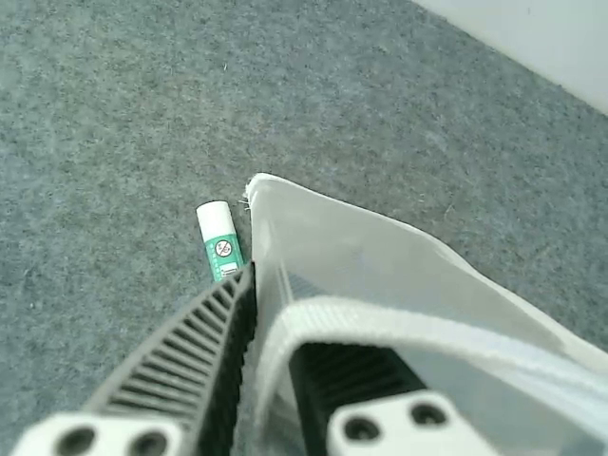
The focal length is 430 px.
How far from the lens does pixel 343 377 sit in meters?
0.092

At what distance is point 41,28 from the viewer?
318mm

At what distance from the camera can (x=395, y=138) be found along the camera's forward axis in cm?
36.5

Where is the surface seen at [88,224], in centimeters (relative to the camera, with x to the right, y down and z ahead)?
(-13.6, -0.5, 27.2)

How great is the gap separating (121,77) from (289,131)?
13.0 cm

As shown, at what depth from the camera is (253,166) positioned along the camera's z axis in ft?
1.042

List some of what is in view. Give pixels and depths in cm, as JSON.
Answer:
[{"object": "translucent white pouch", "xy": [381, 275], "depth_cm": 30.0}]

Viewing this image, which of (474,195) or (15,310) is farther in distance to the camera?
(474,195)

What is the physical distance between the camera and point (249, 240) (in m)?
0.295

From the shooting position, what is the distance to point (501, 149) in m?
0.392

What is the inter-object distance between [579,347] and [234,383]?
323 mm

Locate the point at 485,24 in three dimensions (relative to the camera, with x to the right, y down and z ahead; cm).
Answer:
(18.7, -21.4, 44.2)

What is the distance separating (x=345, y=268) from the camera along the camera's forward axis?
0.977 feet

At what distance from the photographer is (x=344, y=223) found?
1.045 ft

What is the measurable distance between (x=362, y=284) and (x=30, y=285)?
204 millimetres

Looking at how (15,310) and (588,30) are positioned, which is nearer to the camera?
(15,310)

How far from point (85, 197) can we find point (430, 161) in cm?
26.7
